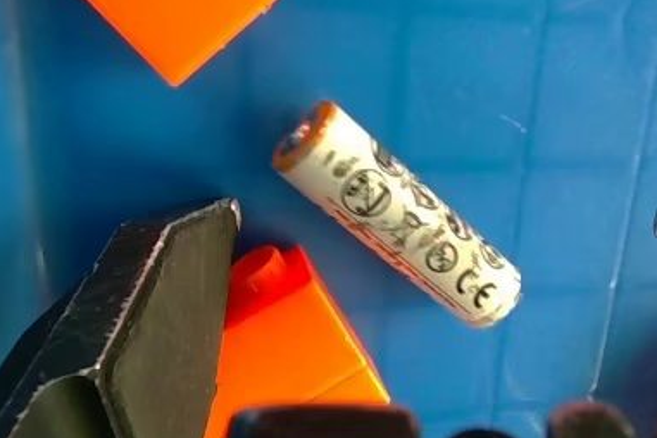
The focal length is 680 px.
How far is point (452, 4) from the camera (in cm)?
11.4
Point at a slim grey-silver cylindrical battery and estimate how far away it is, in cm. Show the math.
Position in the image: (395, 212)
Edge pixels: (296, 128), (505, 316)
Size in pixels = √((505 - 296)² + (316 - 128)²) = 281 px
Actual size ≈ 4.9 cm
Depth = focal length · actual size / size in pixels = 680 · 4.9 / 281 = 11.9 cm
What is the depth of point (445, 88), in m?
0.120
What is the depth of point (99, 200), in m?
0.105
